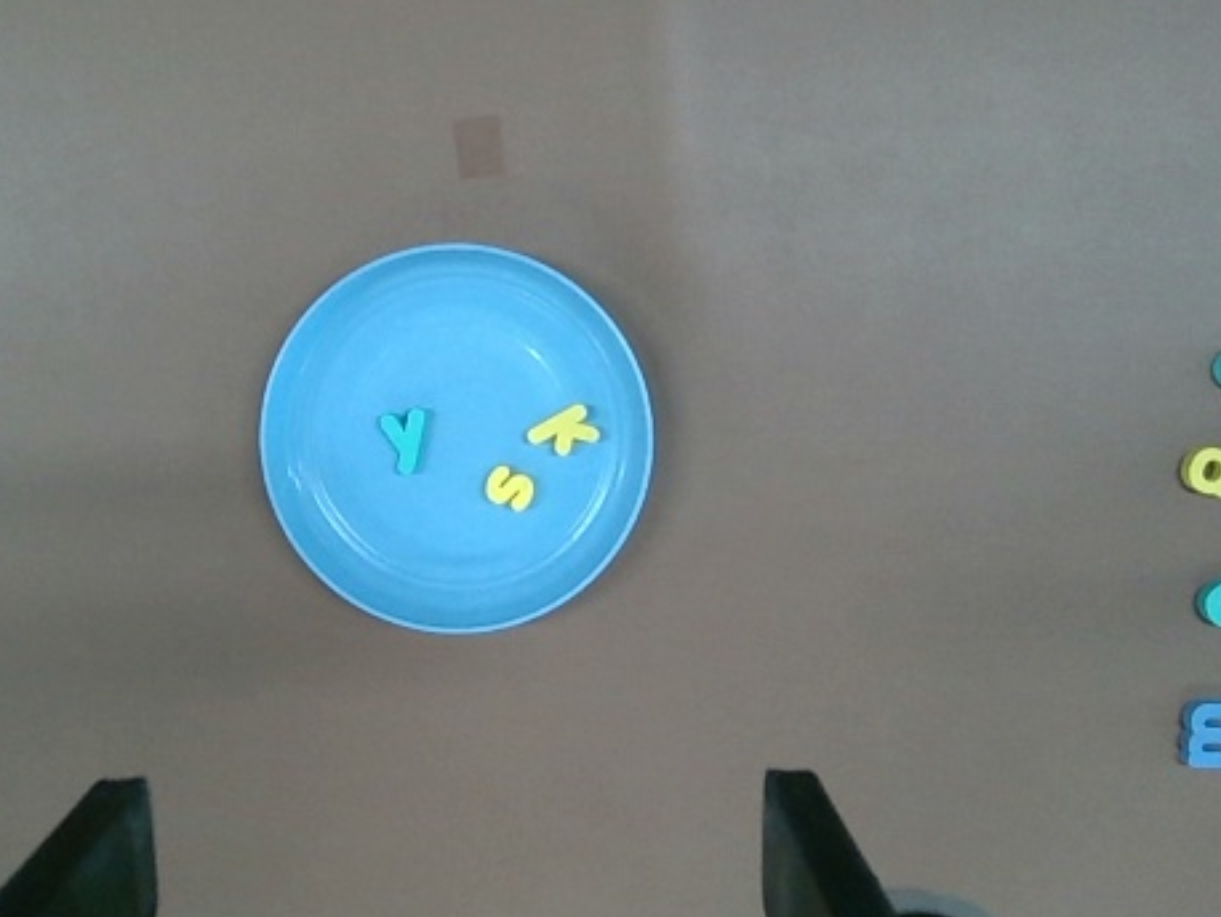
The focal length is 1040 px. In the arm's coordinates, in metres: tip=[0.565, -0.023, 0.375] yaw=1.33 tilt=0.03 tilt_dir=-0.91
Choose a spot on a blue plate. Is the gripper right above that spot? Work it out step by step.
Blue plate: pixel (475, 337)
Going straight down, the gripper lands at: (522, 444)
Error right in the picture ≈ -0.023 m
Error up in the picture ≈ 0.056 m
Picture right, in the arm's axes = (cos(yaw), sin(yaw)) = (cos(1.33), sin(1.33)) = (0.238, 0.971)
Picture up, in the arm's axes = (-sin(yaw), cos(yaw)) = (-0.971, 0.238)
Move = error right × picture right + error up × picture up = -0.023 × (0.238, 0.971) + 0.056 × (-0.971, 0.238) = (-0.060, -0.009) m
Target = tip + move = (0.565, -0.023) + (-0.060, -0.009) = (0.505, -0.032) m
Distance to move = √((-0.060)² + (-0.009)²) = 0.061 m
Lined up (within 0.02 m)? 0.061 ≥ 0.02, so no
